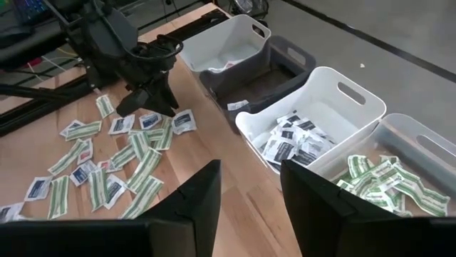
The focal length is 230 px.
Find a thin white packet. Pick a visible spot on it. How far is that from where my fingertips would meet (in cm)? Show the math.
Where the fingertips would meet: pixel (254, 167), depth ≈ 10.9 cm
Thin white packet: pixel (182, 123), depth ≈ 49.0 cm
Forward = object depth - fingertip depth = 49.0 - 10.9 = 38.1 cm
Right of the fingertips ≈ -11.6 cm
Down from the fingertips ≈ -2.7 cm
Straight-line distance = √(forward² + right² + down²) = √(38.1² + (-11.6)² + (-2.7)²) = 39.9 cm
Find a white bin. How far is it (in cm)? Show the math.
Pixel: (230, 42)
Edge pixels: (186, 63), (264, 26)
Size in the image = √((264 - 186)² + (63 - 26)²) = 86 px
Physical size ≈ 20.6 cm
Distance from the camera = focal length · physical size / size in the image = 230 · 20.6 / 86 = 55.1 cm
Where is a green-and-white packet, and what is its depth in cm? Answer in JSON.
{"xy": [59, 184], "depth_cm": 46.0}
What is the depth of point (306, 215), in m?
0.077
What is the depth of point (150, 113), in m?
0.534
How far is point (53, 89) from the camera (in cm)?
62.5
